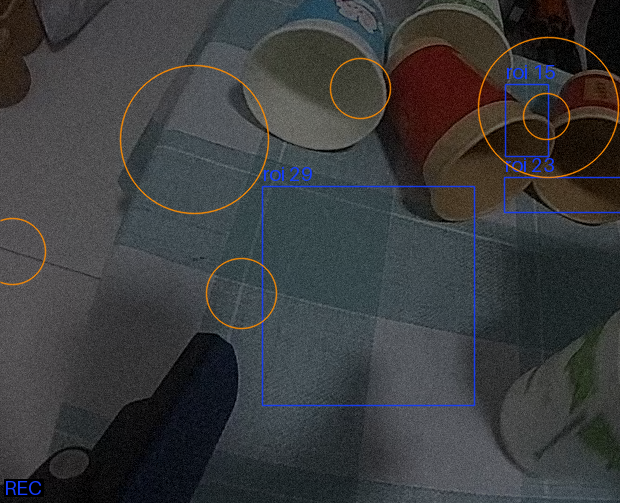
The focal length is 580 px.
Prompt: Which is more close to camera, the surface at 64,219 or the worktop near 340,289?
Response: The worktop near 340,289.

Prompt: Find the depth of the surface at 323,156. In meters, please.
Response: 0.299 m.

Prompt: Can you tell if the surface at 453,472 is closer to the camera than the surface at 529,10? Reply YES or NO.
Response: YES.

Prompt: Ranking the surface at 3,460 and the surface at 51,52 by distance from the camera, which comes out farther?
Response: The surface at 51,52.

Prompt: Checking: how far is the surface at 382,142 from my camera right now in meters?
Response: 0.312 m.

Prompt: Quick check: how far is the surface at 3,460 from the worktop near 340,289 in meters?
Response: 0.524 m.

